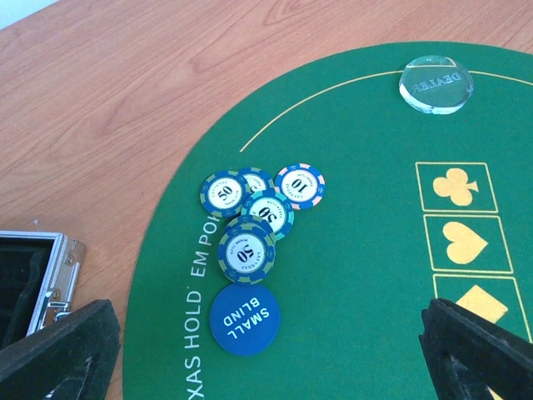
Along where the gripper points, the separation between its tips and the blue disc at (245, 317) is 9.7 cm.
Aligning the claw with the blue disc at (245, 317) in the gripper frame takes 1.5 cm to the left and 9.4 cm down.
